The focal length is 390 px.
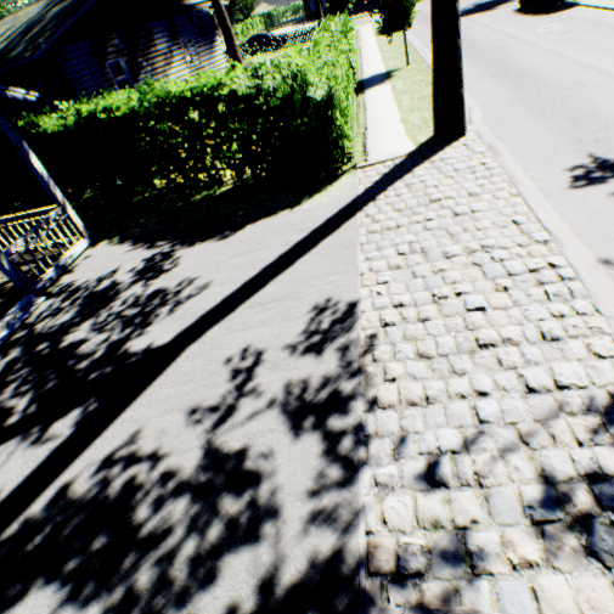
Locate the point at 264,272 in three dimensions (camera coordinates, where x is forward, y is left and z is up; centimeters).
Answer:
(783, 83, 67)

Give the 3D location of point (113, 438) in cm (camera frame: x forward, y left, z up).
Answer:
(552, 265, -182)

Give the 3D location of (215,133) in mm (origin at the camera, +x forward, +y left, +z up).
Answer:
(10825, 2454, 4727)

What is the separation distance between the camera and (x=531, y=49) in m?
16.1

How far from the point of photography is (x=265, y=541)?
3898 millimetres

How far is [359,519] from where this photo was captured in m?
3.79

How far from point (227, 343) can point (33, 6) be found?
27.5 metres

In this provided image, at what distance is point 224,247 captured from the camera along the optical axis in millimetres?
9147

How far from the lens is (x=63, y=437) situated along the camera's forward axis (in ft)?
19.0

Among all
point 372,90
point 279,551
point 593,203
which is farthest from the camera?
point 372,90

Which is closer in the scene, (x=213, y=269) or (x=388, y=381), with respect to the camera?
(x=388, y=381)

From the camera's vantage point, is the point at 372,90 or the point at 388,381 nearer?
the point at 388,381

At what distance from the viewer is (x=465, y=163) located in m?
9.20

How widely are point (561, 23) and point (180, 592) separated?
26015 mm

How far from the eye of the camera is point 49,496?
5058mm

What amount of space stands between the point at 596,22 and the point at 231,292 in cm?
2136

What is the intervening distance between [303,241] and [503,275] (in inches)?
163

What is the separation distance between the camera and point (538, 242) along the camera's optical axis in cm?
623

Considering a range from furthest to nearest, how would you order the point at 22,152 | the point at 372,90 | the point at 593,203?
the point at 372,90 → the point at 22,152 → the point at 593,203

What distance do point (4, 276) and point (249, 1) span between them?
79.1m

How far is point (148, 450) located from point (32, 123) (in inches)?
505

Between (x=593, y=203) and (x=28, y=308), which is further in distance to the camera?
(x=28, y=308)

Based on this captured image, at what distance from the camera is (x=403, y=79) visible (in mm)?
17049
